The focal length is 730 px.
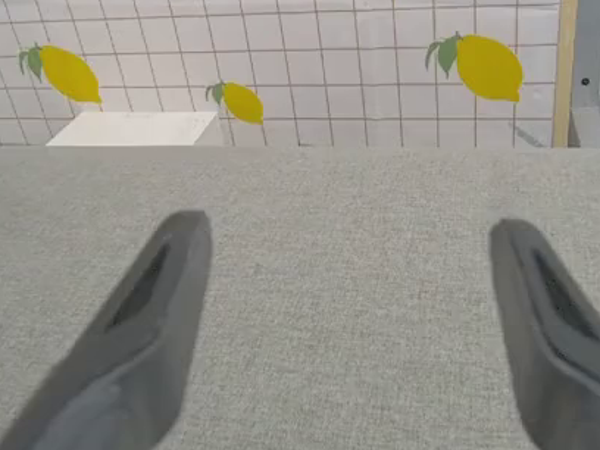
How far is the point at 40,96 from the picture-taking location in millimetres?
1092

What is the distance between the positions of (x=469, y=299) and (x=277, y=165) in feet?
0.55

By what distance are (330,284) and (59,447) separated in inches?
10.03

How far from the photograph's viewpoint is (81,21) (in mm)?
996

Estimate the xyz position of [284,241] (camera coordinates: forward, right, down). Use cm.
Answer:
(35.8, -0.7, 0.8)

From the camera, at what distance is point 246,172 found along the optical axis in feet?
1.41

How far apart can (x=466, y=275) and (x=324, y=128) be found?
67.6 cm

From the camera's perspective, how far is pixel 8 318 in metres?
0.34

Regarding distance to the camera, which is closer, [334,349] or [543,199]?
[334,349]

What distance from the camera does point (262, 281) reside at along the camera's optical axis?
332mm

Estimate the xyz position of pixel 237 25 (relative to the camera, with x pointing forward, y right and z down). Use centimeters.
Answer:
(94.0, -8.0, -26.1)

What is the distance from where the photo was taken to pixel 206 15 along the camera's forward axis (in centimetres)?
94.3

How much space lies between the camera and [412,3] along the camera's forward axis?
862mm

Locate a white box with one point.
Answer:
[131, 128]

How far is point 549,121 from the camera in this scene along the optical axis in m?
0.90

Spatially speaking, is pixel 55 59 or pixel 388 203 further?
pixel 55 59

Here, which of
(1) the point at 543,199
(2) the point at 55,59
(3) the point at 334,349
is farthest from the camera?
(2) the point at 55,59

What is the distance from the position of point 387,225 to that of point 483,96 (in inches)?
23.78
